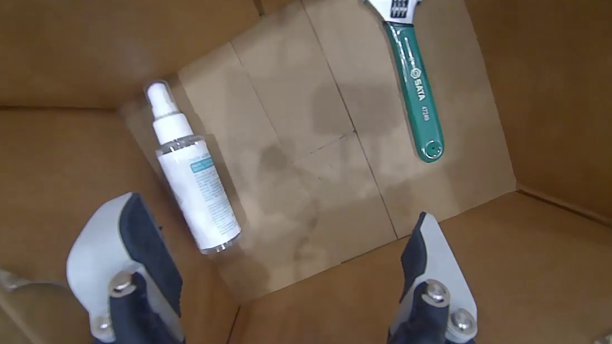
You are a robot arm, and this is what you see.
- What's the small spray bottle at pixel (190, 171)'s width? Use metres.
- 0.039 m
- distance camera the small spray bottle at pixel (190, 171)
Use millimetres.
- 206 mm
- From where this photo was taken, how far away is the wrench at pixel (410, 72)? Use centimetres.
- 20.2 cm
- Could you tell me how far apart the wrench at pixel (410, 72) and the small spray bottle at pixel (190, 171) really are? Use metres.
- 0.186 m
